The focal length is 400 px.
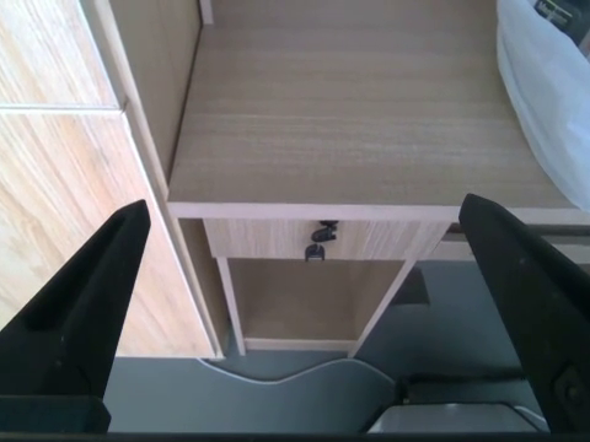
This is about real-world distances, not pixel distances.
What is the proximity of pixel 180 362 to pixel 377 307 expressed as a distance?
0.540m

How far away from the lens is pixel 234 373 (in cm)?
99.8

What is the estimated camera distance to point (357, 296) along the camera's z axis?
940mm

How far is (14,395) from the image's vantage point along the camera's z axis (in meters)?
0.064

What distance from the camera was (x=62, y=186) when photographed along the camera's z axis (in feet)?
1.329

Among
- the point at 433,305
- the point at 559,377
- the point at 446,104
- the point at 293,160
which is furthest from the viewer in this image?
the point at 433,305

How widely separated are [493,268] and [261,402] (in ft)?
3.143

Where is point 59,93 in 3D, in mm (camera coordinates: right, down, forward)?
(-186, -101, 313)

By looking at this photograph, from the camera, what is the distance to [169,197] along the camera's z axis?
421 millimetres

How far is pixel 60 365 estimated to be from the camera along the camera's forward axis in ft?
0.243

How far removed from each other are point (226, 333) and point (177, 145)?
615 mm

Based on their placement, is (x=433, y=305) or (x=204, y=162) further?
(x=433, y=305)

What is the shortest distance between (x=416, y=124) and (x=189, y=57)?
0.983 feet

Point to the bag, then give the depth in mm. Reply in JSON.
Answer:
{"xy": [573, 111], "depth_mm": 402}

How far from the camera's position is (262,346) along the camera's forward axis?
999 millimetres

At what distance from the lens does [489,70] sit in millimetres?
574

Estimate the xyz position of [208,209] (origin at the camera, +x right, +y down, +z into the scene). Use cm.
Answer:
(-9.1, -1.1, 42.3)

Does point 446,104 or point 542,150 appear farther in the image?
point 446,104
